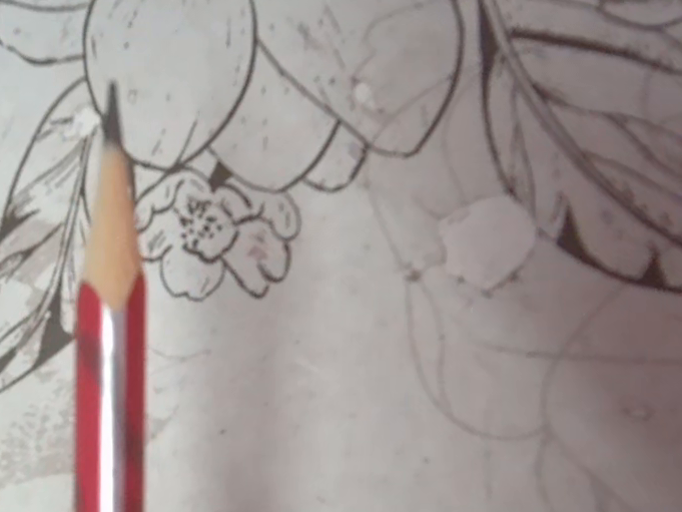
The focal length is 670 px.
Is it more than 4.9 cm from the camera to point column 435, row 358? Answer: Yes.
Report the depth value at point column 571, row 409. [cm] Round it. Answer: Approximately 10 cm.
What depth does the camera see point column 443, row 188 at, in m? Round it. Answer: Approximately 0.11 m.
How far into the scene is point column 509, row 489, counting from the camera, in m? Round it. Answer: Approximately 0.10 m.
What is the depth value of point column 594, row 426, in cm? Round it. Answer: Approximately 10 cm.
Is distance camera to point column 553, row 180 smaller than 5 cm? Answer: No.
